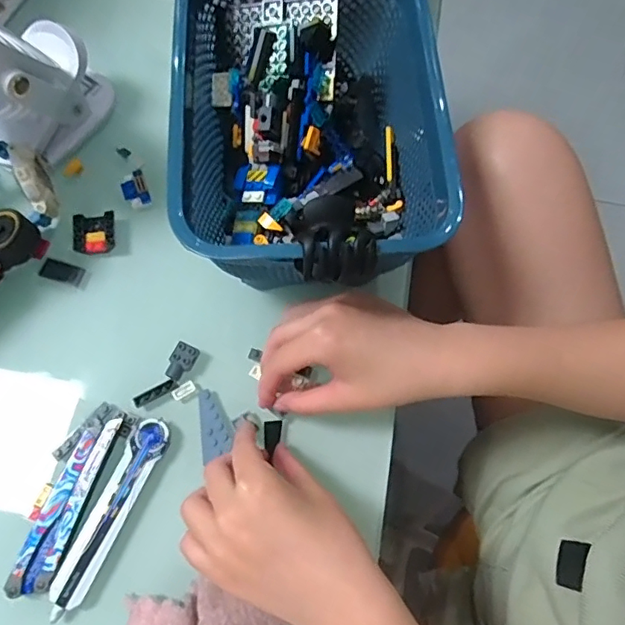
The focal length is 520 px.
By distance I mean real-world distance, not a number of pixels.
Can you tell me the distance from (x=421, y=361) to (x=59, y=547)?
252 millimetres

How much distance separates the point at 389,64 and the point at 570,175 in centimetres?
17.1

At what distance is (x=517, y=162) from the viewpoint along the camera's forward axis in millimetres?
411

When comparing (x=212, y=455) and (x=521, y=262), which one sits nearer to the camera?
(x=212, y=455)

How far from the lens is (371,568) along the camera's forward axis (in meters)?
0.274

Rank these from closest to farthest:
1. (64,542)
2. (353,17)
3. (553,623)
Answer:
1. (64,542)
2. (553,623)
3. (353,17)

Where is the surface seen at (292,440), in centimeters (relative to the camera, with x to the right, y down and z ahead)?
(-1.4, 9.0, 36.8)

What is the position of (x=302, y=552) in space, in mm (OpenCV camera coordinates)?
(-5, 123, 269)

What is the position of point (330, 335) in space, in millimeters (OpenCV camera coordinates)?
(11, 14, 309)

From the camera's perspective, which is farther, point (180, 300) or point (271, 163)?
point (180, 300)

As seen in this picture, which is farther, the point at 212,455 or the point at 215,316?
the point at 215,316

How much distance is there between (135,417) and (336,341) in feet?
0.524

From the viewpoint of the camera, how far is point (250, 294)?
1.333 feet

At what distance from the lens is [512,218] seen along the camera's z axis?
16.15 inches

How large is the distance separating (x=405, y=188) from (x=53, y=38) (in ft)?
0.984

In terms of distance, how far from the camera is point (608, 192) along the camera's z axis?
1672mm

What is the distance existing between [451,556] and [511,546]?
0.440 ft

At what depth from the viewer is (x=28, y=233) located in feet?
1.226

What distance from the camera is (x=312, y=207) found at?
1.004 feet

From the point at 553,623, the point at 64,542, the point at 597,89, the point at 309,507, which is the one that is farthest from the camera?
the point at 597,89

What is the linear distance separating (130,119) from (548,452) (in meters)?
0.467

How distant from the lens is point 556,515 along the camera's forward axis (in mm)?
398

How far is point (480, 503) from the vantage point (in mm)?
520
